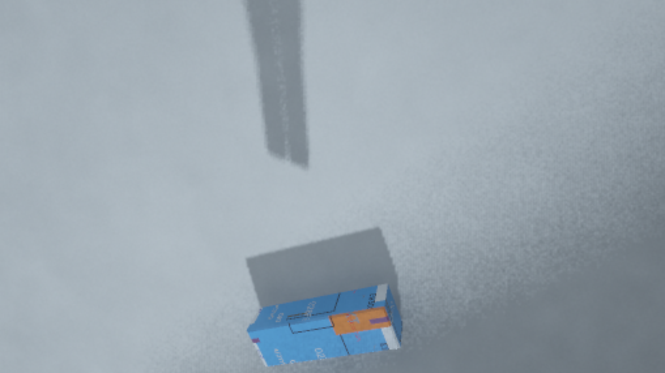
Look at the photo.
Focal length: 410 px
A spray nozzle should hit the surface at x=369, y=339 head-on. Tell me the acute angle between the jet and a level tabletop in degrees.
90
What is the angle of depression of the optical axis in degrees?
65
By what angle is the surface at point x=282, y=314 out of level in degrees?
90
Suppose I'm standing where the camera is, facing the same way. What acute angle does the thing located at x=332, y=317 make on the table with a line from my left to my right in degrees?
21
